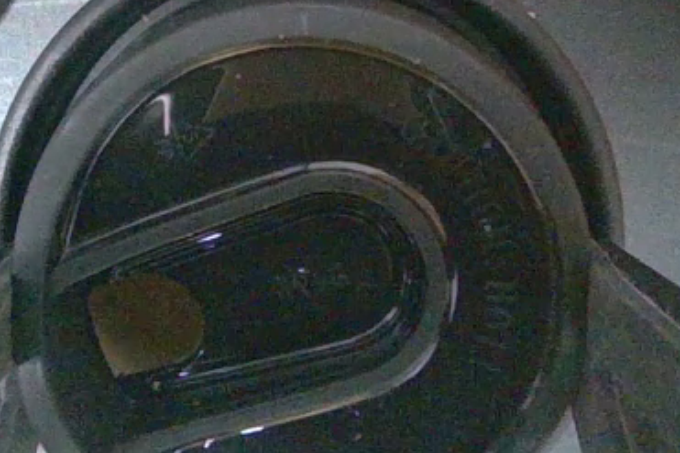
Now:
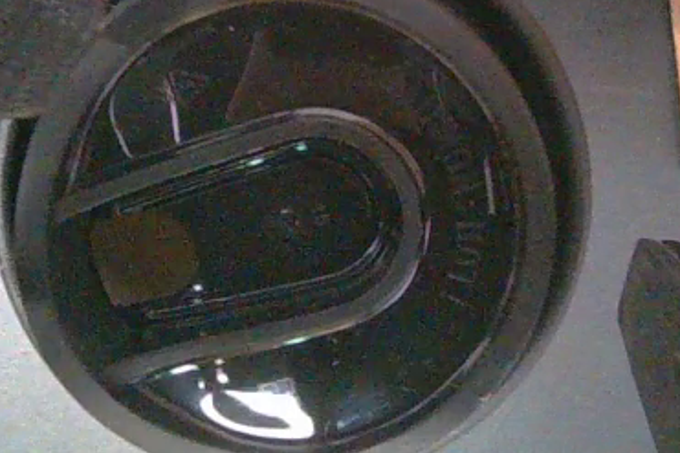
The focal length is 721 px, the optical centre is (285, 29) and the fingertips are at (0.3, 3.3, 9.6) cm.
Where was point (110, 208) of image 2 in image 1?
[109, 274]
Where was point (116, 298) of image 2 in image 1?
[118, 368]
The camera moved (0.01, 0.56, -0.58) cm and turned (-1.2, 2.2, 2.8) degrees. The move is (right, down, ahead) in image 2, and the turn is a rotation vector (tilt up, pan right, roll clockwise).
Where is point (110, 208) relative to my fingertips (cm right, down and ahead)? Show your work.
Same point in image 1: (109, 274)
Lens distortion: small
Corrected for the turn = (109, 274) rotated by (1.2, -2.2, -2.8) degrees = (93, 269)
Disparity in y = 269 - 208 = 61 px
Pixels from centre = 269 - 29 = 240 px
Depth = (focal length × move down - pixels from centre × move ahead) / disparity = (721 × 0.56 - 240 × (-0.58)) / 61 = (403.76 - (-139.2)) / 61 = 542.96 / 61 = 8.9 cm
Right of the camera = (x - centre x) × depth / focal length = (110 - 285) × 8.9 / 721 = -2.2 cm
Down from the camera = (y - centre y) × depth / focal length = (208 - 29) × 8.9 / 721 = 2.2 cm
Offset = (right, down, depth) - fingertips = (-2.2, 2.2, 8.9) - (0.3, 3.3, 9.6) = (-2.5, -1.1, -0.7) cm
If I closed now, would that point be between the fingertips? maybe
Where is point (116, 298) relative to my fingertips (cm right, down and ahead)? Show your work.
Same point in image 1: (118, 368)
Lens distortion: small
Corrected for the turn = (118, 368) rotated by (1.2, -2.2, -2.8) degrees = (107, 361)
Disparity in y = 361 - 298 = 63 px
Pixels from centre = 361 - 29 = 332 px
Depth = (focal length × move down - pixels from centre × move ahead) / disparity = (721 × 0.56 - 332 × (-0.58)) / 63 = (403.76 - (-192.56)) / 63 = 596.32 / 63 = 9.5 cm
Right of the camera = (x - centre x) × depth / focal length = (116 - 285) × 9.5 / 721 = -2.2 cm
Down from the camera = (y - centre y) × depth / focal length = (298 - 29) × 9.5 / 721 = 3.5 cm
Offset = (right, down, depth) - fingertips = (-2.2, 3.5, 9.5) - (0.3, 3.3, 9.6) = (-2.5, 0.2, -0.1) cm
If I closed now, would that point be between the fingertips? maybe
